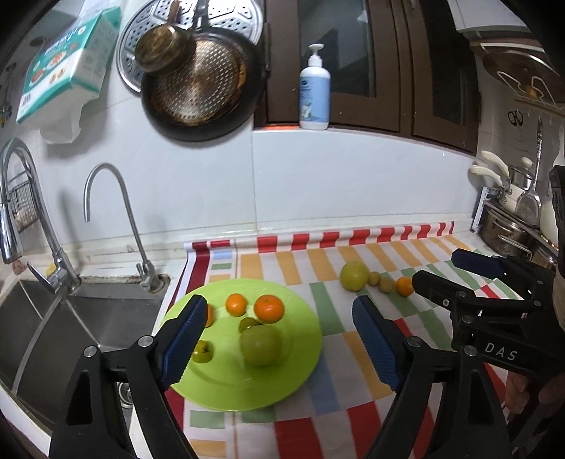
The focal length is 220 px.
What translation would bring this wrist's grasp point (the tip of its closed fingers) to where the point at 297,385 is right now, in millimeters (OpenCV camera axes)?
(19, 120, 62)

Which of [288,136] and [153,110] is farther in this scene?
[288,136]

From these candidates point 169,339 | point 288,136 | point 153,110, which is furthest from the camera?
point 288,136

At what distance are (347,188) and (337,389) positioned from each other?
1.232ft

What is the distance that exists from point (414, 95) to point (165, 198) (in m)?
0.657

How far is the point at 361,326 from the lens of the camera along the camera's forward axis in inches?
3.95

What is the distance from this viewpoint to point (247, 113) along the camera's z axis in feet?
1.066

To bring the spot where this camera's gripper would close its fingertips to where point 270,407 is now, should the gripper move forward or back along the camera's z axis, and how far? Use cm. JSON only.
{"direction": "forward", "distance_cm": 5.3}

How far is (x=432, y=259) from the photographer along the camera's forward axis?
415mm

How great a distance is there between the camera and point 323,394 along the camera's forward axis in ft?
0.642

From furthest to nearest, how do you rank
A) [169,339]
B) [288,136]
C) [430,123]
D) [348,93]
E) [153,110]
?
[430,123] > [348,93] > [288,136] > [153,110] > [169,339]

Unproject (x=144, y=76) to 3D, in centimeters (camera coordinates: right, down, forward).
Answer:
(-23.4, -28.3, 23.8)

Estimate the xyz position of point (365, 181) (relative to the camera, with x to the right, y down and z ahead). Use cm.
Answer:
(18.5, -12.7, 43.3)

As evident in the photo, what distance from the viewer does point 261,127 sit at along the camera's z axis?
400mm

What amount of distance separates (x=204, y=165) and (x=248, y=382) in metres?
0.362

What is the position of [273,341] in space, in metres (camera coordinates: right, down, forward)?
(-0.007, 0.113, 0.224)

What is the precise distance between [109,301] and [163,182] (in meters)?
0.275

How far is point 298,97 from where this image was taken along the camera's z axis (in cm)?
38.8

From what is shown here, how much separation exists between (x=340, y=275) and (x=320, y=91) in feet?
1.120

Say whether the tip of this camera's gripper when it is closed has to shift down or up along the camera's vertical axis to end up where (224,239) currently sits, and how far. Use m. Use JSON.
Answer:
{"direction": "up", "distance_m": 0.035}

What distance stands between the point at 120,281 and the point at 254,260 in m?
0.312

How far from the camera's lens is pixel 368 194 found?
449 mm

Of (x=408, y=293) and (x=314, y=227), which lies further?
(x=314, y=227)

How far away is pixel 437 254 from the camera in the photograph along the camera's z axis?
0.430 m

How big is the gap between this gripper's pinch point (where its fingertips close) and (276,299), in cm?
16.7

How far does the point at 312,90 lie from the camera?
13.16 inches

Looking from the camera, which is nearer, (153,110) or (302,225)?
(153,110)
